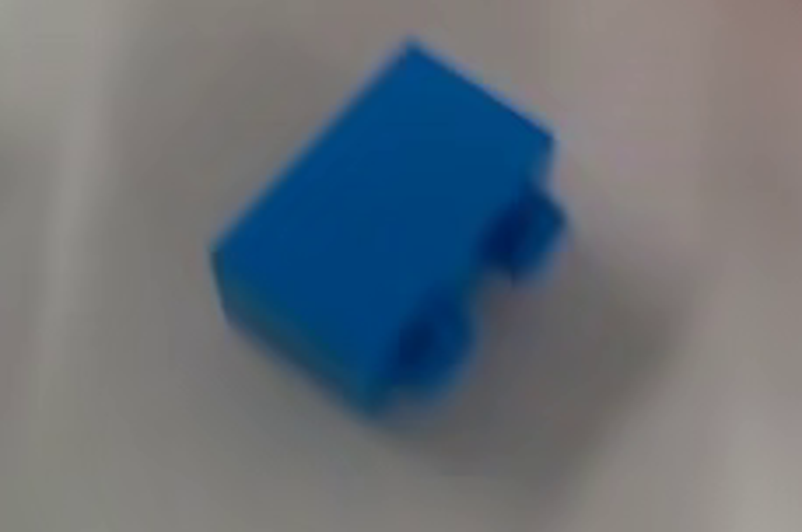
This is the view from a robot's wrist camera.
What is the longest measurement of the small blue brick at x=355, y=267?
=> 33 mm
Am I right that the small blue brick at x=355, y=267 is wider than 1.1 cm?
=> yes
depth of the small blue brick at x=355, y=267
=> 133 mm
